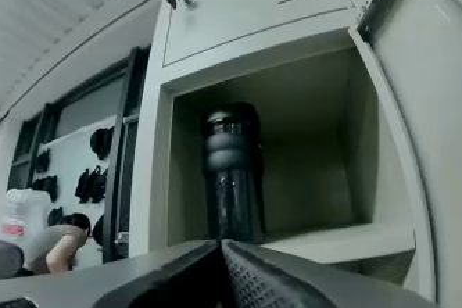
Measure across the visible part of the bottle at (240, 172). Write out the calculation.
Actual size ~ 8.2 cm
Edges: (204, 174), (261, 172)
Size in pixels = sqrt((261 - 204)**2 + (174 - 172)**2) = 57 px
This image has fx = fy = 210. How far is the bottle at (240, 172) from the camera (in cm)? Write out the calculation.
Distance = focal length * actual size / size in pixels = 210 * 8.2 / 57 = 30.2 cm
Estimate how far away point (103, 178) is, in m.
1.485
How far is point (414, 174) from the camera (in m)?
0.129
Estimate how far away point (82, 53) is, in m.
1.821
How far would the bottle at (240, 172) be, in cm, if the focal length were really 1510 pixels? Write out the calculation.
Distance = focal length * actual size / size in pixels = 1510 * 8.2 / 57 = 217.2 cm
